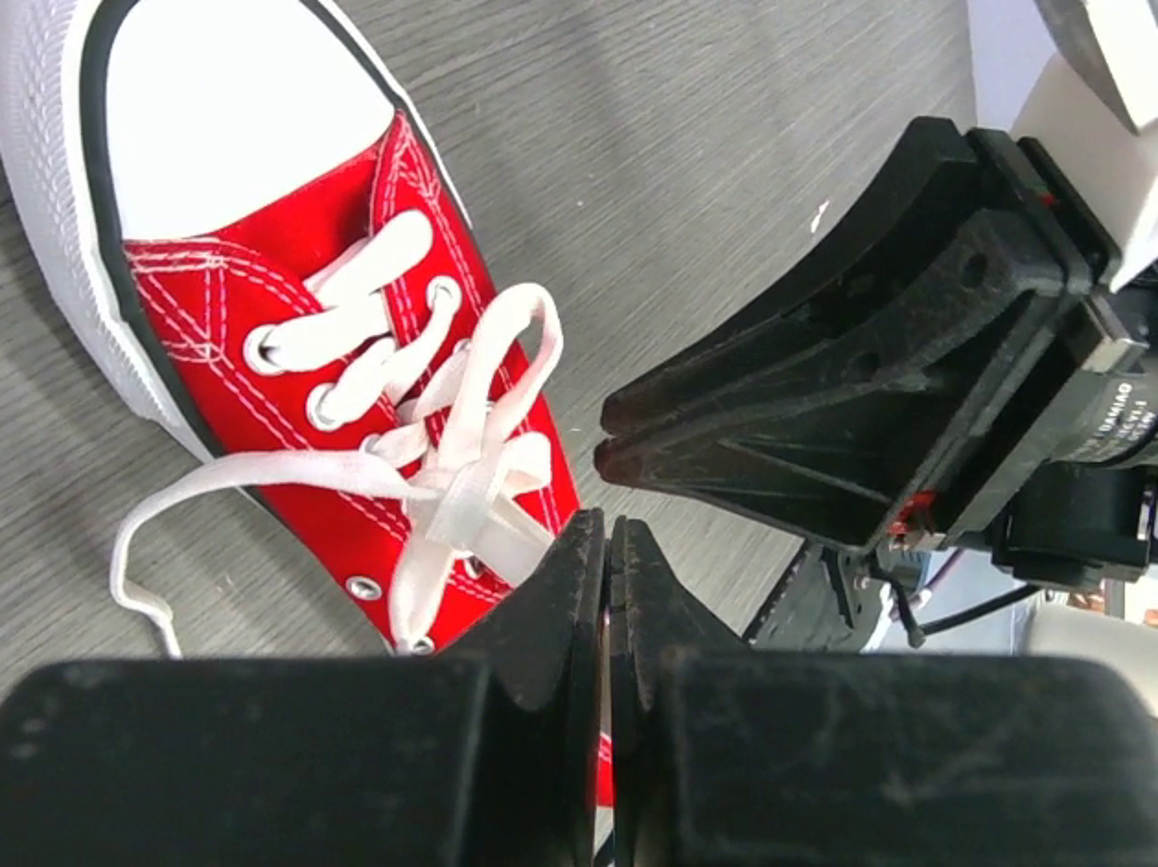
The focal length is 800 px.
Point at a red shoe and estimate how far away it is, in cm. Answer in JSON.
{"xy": [245, 219], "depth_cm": 14.7}
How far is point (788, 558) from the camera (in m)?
0.424
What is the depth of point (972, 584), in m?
0.538
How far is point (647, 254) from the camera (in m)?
0.310
